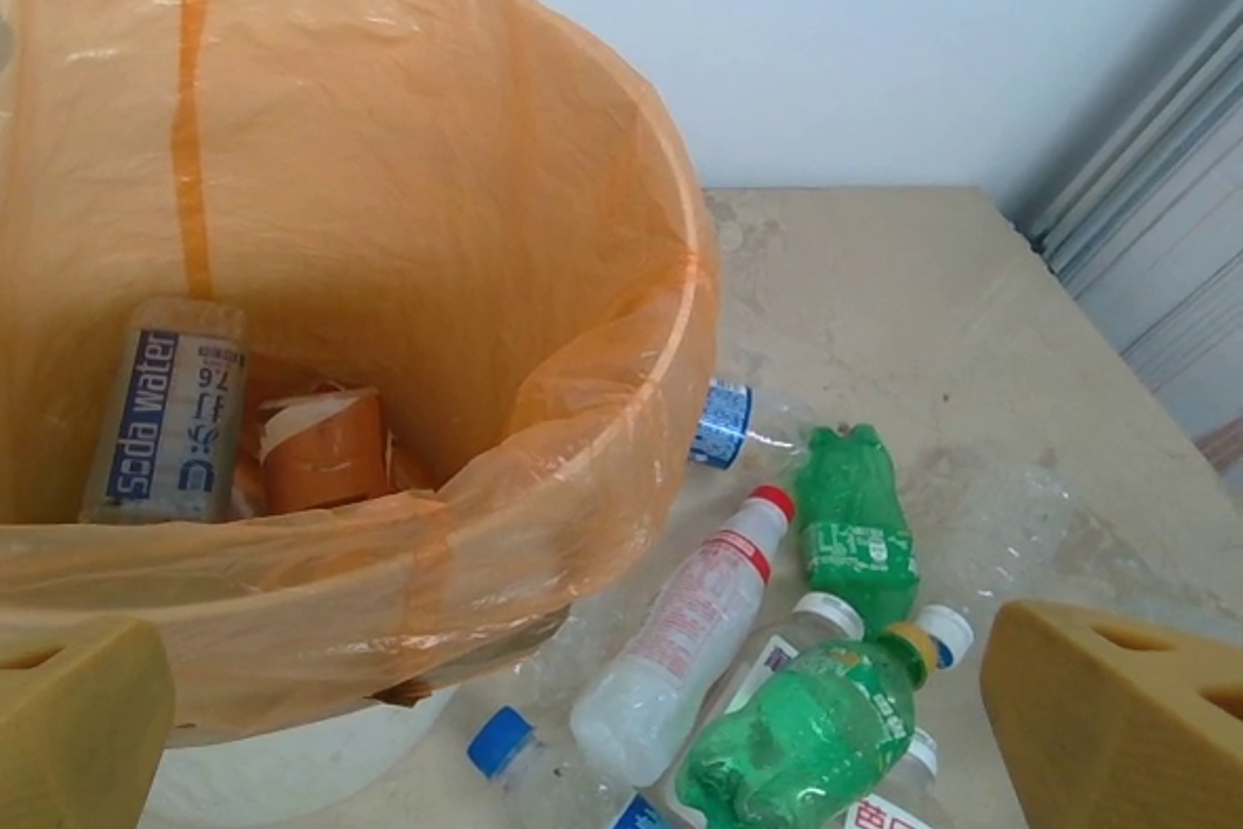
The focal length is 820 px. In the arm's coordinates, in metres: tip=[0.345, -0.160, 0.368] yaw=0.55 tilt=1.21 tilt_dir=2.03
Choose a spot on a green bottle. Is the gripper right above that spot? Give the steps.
Green bottle: pixel (802, 752)
Spot straight below the gripper: below the picture
Gap right in the picture ~ 0.168 m
Gap up in the picture ~ 0.072 m
Picture right, in the arm's axes = (cos(yaw), sin(yaw)) = (cos(0.55), sin(0.55)) = (0.853, 0.523)
Picture up, in the arm's axes = (-sin(yaw), cos(yaw)) = (-0.523, 0.853)
Move = gap right * picture right + gap up * picture up = 0.168 * (0.853, 0.523) + 0.072 * (-0.523, 0.853) = (0.106, 0.149) m
New position = tip + move = (0.345, -0.160) + (0.106, 0.149) = (0.451, -0.011) m
Distance to move = sqrt(0.106**2 + 0.149**2) = 0.183 m
Lined up (within 0.02 m)? 0.183 >= 0.02, so no
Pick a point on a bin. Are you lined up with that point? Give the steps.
Bin: pixel (613, 331)
Spot straight below the gripper: below the picture
Gap right in the picture ~ 0.026 m
Gap up in the picture ~ 0.109 m
Picture right, in the arm's axes = (cos(yaw), sin(yaw)) = (cos(0.55), sin(0.55)) = (0.853, 0.523)
Picture up, in the arm's axes = (-sin(yaw), cos(yaw)) = (-0.523, 0.853)
Move = gap right * picture right + gap up * picture up = 0.026 * (0.853, 0.523) + 0.109 * (-0.523, 0.853) = (-0.035, 0.107) m
New position = tip + move = (0.345, -0.160) + (-0.035, 0.107) = (0.310, -0.053) m
Distance to move = sqrt((-0.035)**2 + 0.107**2) = 0.113 m
Lined up (within 0.02 m)? 0.113 >= 0.02, so no
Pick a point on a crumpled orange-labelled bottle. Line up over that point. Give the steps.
Crumpled orange-labelled bottle: pixel (329, 447)
Spot straight below the gripper: below the picture
Gap right in the picture ~ -0.055 m
Gap up in the picture ~ 0.178 m
Picture right, in the arm's axes = (cos(yaw), sin(yaw)) = (cos(0.55), sin(0.55)) = (0.853, 0.523)
Picture up, in the arm's axes = (-sin(yaw), cos(yaw)) = (-0.523, 0.853)
Move = gap right * picture right + gap up * picture up = -0.055 * (0.853, 0.523) + 0.178 * (-0.523, 0.853) = (-0.140, 0.123) m
New position = tip + move = (0.345, -0.160) + (-0.140, 0.123) = (0.205, -0.037) m
Distance to move = sqrt((-0.140)**2 + 0.123**2) = 0.186 m
Lined up before moving (within 0.02 m)? 0.186 >= 0.02, so no
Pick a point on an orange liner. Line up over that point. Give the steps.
Orange liner: pixel (318, 118)
Spot straight below the gripper: below the picture
Gap right in the picture ~ -0.081 m
Gap up in the picture ~ 0.268 m
Picture right, in the arm's axes = (cos(yaw), sin(yaw)) = (cos(0.55), sin(0.55)) = (0.853, 0.523)
Picture up, in the arm's axes = (-sin(yaw), cos(yaw)) = (-0.523, 0.853)
Move = gap right * picture right + gap up * picture up = -0.081 * (0.853, 0.523) + 0.268 * (-0.523, 0.853) = (-0.209, 0.186) m
New position = tip + move = (0.345, -0.160) + (-0.209, 0.186) = (0.136, 0.026) m
Distance to move = sqrt((-0.209)**2 + 0.186**2) = 0.280 m
Lined up before moving (within 0.02 m)? 0.280 >= 0.02, so no
